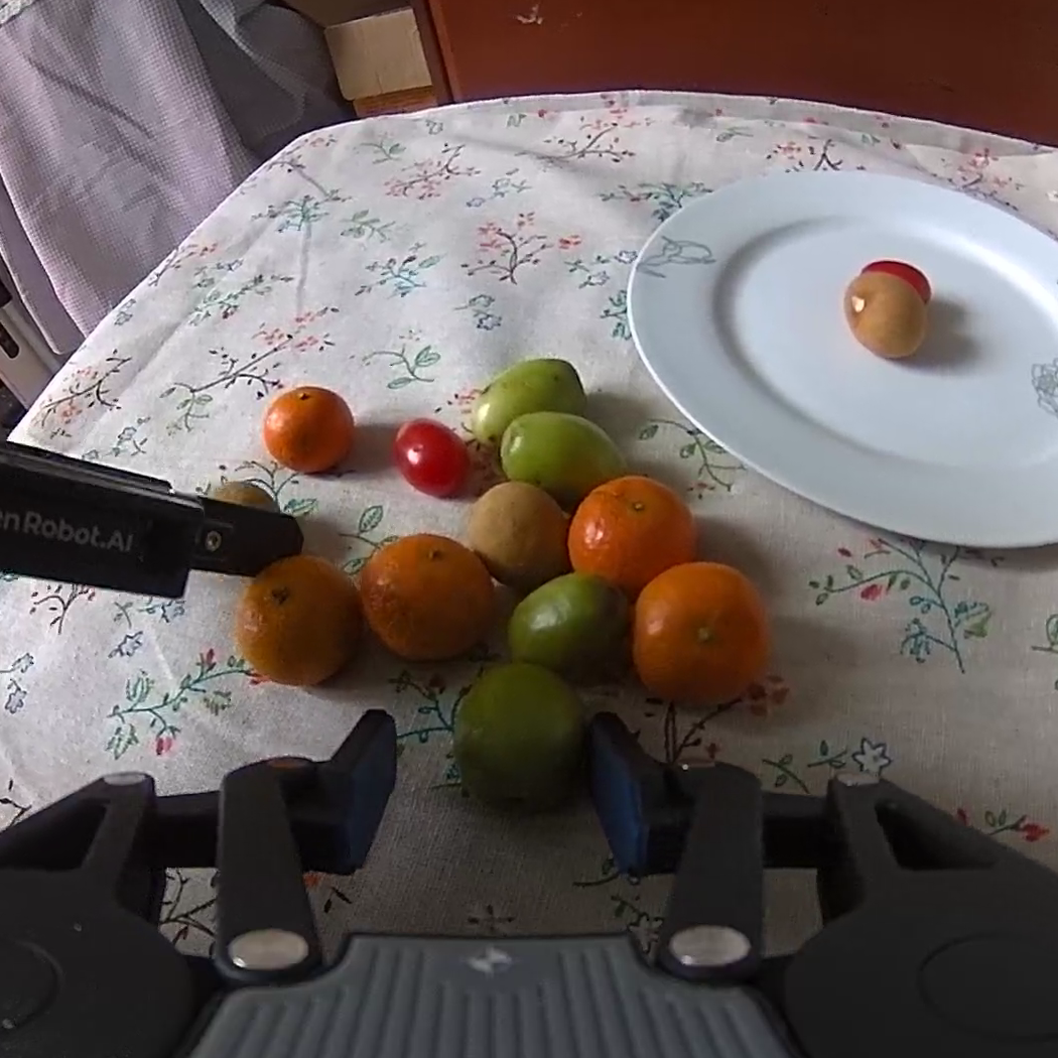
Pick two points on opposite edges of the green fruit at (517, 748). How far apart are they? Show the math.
Physical size ≈ 3.1 cm
Endpoints: (514, 808), (523, 663)
Apparent size = √((523 − 514)² + (808 − 663)²) = 145 px
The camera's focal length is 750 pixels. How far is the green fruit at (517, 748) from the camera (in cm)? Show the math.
Depth = focal length × physical size / apparent size = 750 × 3.1 / 145 = 16.0 cm
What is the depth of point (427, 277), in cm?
30.4
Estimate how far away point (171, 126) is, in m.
0.502
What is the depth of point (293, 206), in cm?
38.2
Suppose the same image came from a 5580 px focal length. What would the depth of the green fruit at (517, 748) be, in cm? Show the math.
Depth = focal length × physical size / apparent size = 5580 × 3.1 / 145 = 119.3 cm
